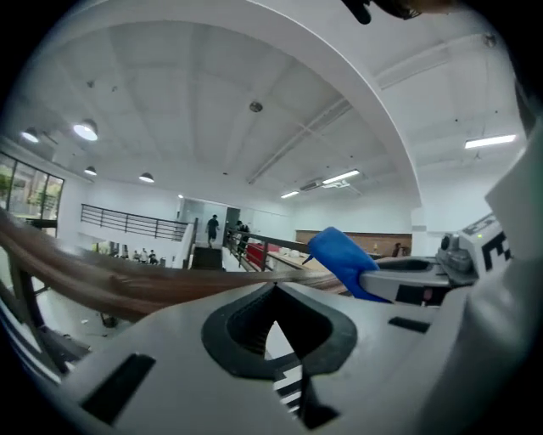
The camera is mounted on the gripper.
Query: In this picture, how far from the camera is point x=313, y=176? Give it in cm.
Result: That's 465.9 cm.
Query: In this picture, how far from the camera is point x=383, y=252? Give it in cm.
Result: That's 319.3 cm.
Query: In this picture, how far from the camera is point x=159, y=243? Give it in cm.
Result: That's 440.3 cm.
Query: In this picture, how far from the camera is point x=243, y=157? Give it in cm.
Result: That's 434.9 cm.
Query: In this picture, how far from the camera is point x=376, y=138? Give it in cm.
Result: That's 217.1 cm.
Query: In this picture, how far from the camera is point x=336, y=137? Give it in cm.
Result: That's 256.4 cm.
